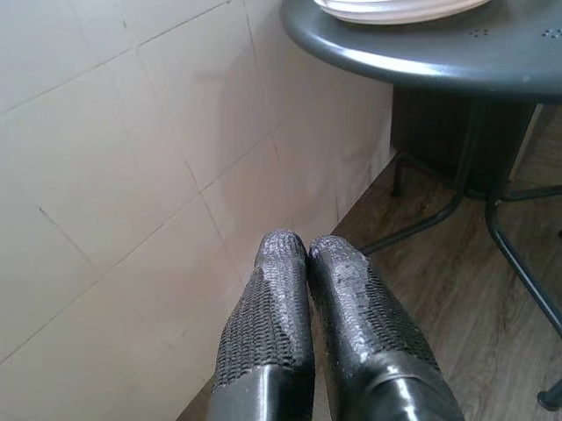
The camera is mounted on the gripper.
The surface at (123,187) is at a depth of 18.0 inches.
The surface at (147,307) sits 22.7 inches from the camera.
The z-distance from the camera to the surface at (204,57) is 18.6 inches.
Checking the surface at (432,331) against the surface at (413,81), the one with less depth is the surface at (413,81).
The surface at (143,327) appears at a camera distance of 23.1 inches.
